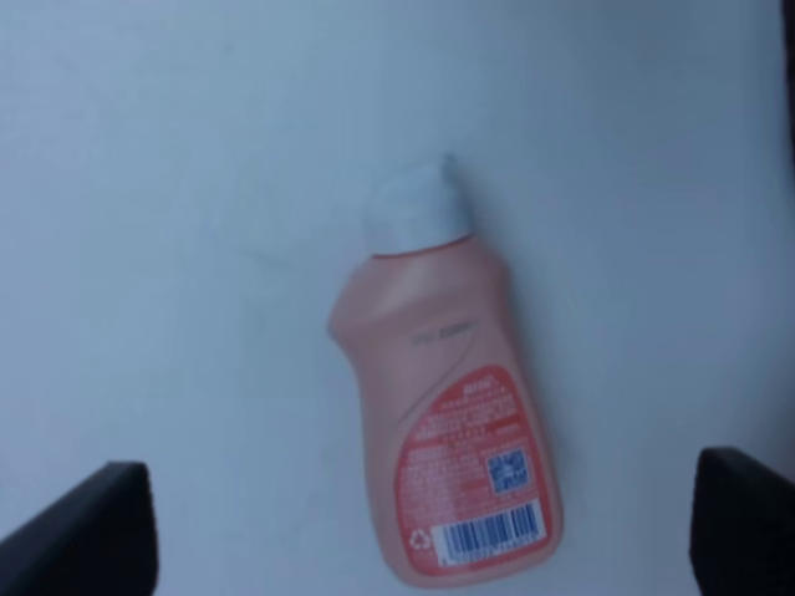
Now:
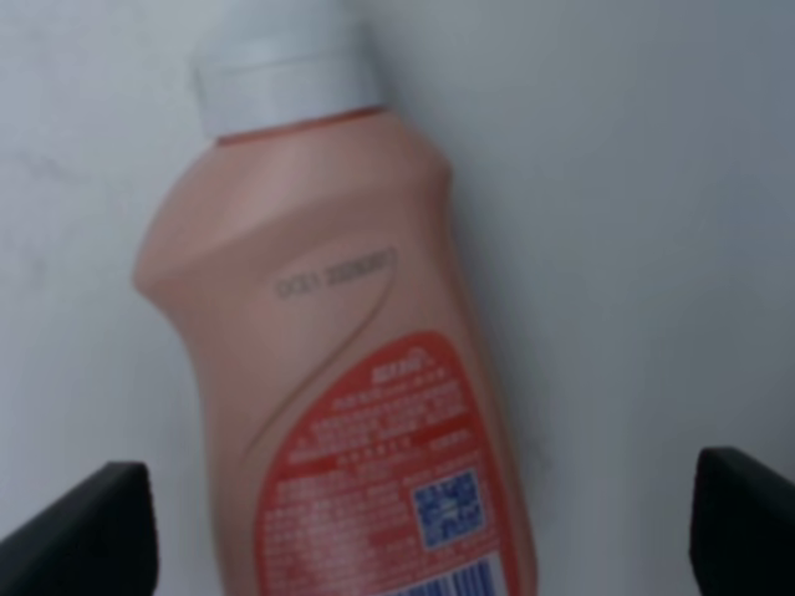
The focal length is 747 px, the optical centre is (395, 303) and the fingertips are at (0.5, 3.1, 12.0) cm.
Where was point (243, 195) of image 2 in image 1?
[390, 288]
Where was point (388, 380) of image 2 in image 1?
[472, 392]
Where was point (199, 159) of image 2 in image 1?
[362, 265]
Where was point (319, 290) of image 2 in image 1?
[434, 341]
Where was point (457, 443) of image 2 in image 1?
[512, 431]
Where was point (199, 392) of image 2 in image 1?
[361, 398]
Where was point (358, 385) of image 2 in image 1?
[455, 395]
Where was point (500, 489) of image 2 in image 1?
[539, 461]
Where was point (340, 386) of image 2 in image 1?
[445, 395]
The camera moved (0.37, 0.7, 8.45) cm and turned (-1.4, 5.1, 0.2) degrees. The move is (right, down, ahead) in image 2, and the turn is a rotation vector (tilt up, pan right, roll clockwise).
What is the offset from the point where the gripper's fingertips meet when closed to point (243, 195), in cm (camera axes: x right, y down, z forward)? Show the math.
In image 1: (390, 288)
Lens distortion: small
Corrected for the turn = (390, 288) rotated by (1.4, -5.1, -0.2) degrees = (323, 270)
Disparity in x = 323 − 243 = 80 px
Pixels from centre = 323 − 395 = -72 px
Depth = (focal length × move right − pixels from centre × move ahead) ÷ disparity = (747 × 0.37 − (-72) × 8.45) ÷ 80 = (276.39 − (-608.4)) ÷ 80 = 884.79 ÷ 80 = 11.1 cm
Right of the camera = (x − centre x) × depth ÷ focal length = (243 − 395) × 11.1 ÷ 747 = -2.3 cm
Down from the camera = (y − centre y) × depth ÷ focal length = (195 − 303) × 11.1 ÷ 747 = -1.6 cm
Offset = (right, down, depth) − fingertips = (-2.3, -1.6, 11.1) − (0.5, 3.1, 12.0) = (-2.8, -4.7, -0.9) cm
Would the fingertips close on that exact spot? no
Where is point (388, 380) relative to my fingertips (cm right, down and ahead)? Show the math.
In image 1: (472, 392)
Lens distortion: small
Corrected for the turn = (472, 392) rotated by (1.4, -5.1, -0.2) degrees = (405, 373)
Disparity in x = 405 − 388 = 17 px
Pixels from centre = 405 − 395 = 10 px
Depth = (focal length × move right − pixels from centre × move ahead) ÷ disparity = (747 × 0.37 − 10 × 8.45) ÷ 17 = (276.39 − 84.5) ÷ 17 = 191.89 ÷ 17 = 11.3 cm
Right of the camera = (x − centre x) × depth ÷ focal length = (388 − 395) × 11.3 ÷ 747 = -0.1 cm
Down from the camera = (y − centre y) × depth ÷ focal length = (380 − 303) × 11.3 ÷ 747 = 1.2 cm
Offset = (right, down, depth) − fingertips = (-0.1, 1.2, 11.3) − (0.5, 3.1, 12.0) = (-0.6, -1.9, -0.7) cm
Would the fingertips close on that exact spot? no
